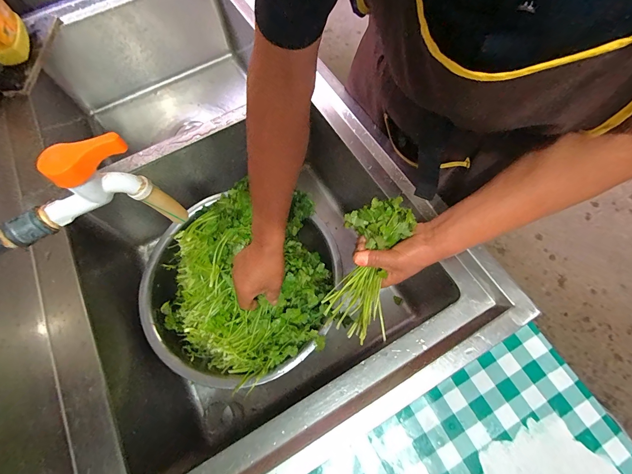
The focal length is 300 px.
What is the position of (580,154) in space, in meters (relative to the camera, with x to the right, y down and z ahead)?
(0.289, -0.089, 0.330)

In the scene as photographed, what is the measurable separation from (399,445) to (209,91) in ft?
3.38

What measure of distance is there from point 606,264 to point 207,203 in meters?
1.46

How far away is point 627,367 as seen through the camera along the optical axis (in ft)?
3.39

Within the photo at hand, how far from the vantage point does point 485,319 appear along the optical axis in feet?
1.45

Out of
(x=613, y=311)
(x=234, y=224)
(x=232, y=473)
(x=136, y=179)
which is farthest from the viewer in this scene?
(x=613, y=311)

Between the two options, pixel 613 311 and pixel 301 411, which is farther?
pixel 613 311

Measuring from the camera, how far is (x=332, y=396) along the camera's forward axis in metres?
0.42

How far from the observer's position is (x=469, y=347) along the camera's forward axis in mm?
423

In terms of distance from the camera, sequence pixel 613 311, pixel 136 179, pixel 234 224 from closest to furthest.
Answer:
pixel 136 179
pixel 234 224
pixel 613 311

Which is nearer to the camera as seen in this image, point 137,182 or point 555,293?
point 137,182

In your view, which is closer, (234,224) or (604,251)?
(234,224)

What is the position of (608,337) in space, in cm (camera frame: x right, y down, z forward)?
(103.0, 35.5, 106.2)

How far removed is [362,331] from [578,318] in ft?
3.72

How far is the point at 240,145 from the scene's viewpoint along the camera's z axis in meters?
0.69

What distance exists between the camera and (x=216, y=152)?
674mm

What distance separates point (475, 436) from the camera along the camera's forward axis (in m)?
0.42

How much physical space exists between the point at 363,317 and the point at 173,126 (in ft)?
2.74

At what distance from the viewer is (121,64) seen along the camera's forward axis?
88.4 cm

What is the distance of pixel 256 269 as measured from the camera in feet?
1.57

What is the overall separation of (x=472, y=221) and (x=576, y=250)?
1148 mm

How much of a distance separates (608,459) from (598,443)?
0.068ft

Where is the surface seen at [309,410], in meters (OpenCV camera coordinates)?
(-0.010, 0.239, 0.413)
